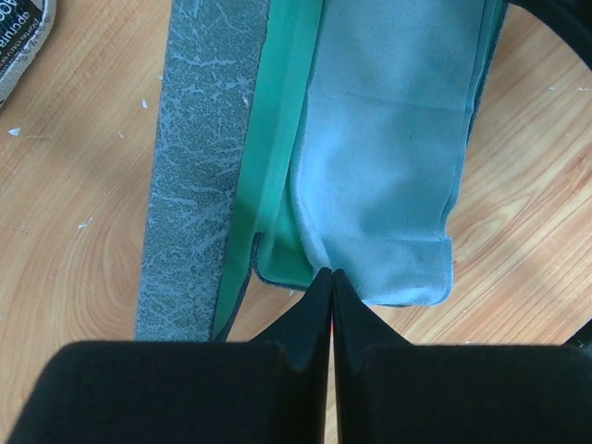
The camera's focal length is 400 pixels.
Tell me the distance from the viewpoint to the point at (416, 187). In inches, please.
5.9 inches
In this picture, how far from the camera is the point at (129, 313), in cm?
17.4 centimeters
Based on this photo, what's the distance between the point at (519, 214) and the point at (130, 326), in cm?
17.4 centimeters
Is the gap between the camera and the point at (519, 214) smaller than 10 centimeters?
No
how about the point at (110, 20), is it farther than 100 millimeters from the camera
Yes
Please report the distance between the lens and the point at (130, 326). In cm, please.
17.6 centimeters
